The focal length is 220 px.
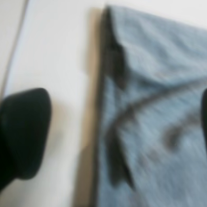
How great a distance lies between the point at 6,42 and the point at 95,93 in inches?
2.92

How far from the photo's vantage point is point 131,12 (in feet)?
0.620

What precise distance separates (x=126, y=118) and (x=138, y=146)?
0.082ft

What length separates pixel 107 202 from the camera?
161 mm

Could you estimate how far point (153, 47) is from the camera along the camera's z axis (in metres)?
0.189

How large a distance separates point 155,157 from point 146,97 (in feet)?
0.170

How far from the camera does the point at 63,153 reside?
0.162m

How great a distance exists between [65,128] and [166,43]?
0.116 m

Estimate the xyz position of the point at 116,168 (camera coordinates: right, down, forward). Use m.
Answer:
(0.010, 0.050, 0.165)

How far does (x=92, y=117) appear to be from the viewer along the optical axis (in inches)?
6.71

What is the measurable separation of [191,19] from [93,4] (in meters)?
0.095

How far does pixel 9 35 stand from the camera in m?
0.170

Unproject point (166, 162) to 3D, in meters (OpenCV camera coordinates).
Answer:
(0.054, 0.051, 0.179)

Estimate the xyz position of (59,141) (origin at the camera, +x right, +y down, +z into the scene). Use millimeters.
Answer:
(-32, 28, 163)

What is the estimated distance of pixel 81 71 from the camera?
0.175m

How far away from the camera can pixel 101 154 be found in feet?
0.539

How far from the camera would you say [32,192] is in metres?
0.154

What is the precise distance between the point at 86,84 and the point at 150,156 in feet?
0.258
